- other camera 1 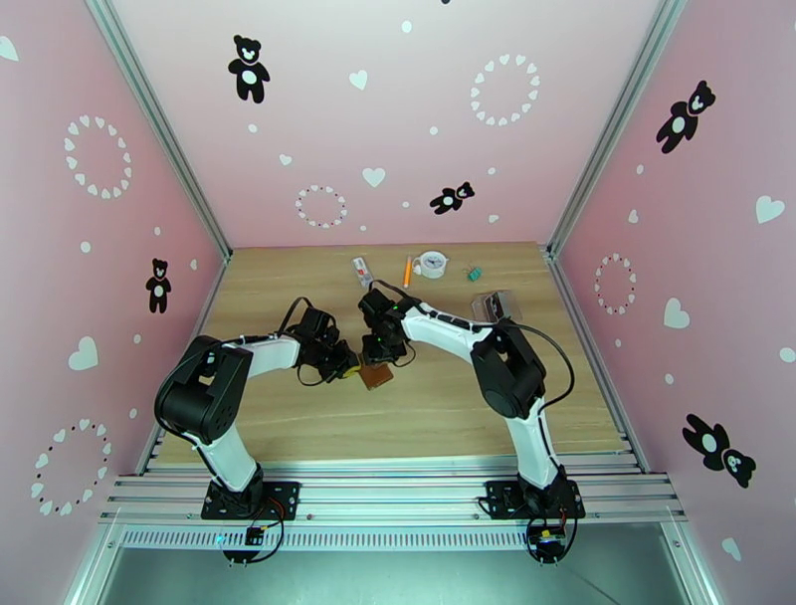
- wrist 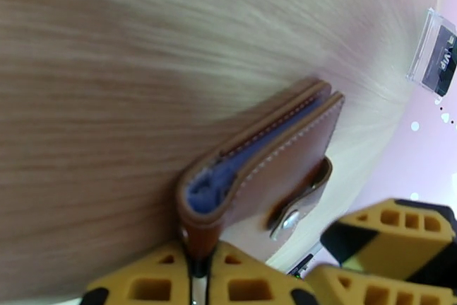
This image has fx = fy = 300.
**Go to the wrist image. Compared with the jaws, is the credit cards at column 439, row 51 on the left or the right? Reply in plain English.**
The side of the gripper that the credit cards at column 439, row 51 is on is the right.

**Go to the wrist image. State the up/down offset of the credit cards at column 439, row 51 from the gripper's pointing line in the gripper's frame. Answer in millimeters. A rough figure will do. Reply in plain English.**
For the arm to point straight at the credit cards at column 439, row 51, its up/down shift in the gripper's own frame is 20 mm up.

